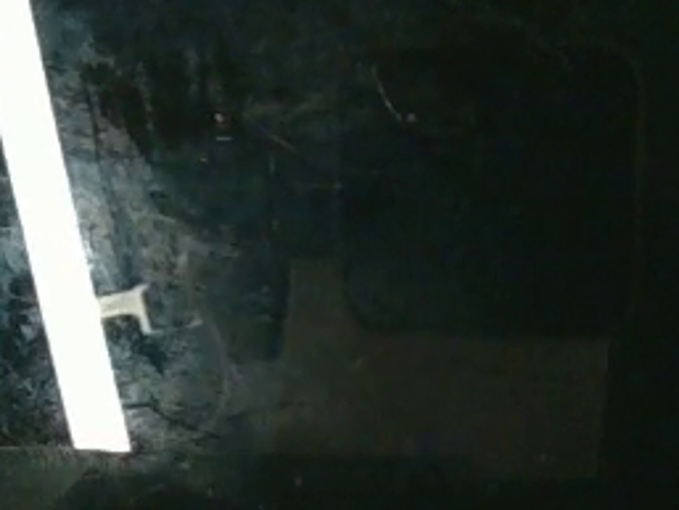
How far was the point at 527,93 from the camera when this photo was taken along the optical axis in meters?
0.077

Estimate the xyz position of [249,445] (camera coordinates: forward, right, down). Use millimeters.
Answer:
(76, -6, 13)

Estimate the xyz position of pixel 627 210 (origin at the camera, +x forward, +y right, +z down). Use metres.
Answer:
(0.078, 0.020, -0.003)

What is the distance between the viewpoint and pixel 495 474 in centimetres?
7.6

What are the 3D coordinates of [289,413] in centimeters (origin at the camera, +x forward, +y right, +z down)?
(7.6, -0.3, 1.1)

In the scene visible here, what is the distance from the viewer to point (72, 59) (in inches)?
3.06

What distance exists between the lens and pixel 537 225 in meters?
0.077

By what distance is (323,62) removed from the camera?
76mm

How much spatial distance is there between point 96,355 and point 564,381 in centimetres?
3.2

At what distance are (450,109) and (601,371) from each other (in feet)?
0.067

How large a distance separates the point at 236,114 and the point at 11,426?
1.02 inches

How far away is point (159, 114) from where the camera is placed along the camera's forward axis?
77 mm

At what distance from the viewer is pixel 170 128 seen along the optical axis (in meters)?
0.076

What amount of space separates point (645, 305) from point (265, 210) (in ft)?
0.088

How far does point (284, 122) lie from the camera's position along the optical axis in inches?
3.00

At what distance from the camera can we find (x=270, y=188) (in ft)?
0.249

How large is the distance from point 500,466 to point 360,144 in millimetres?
24
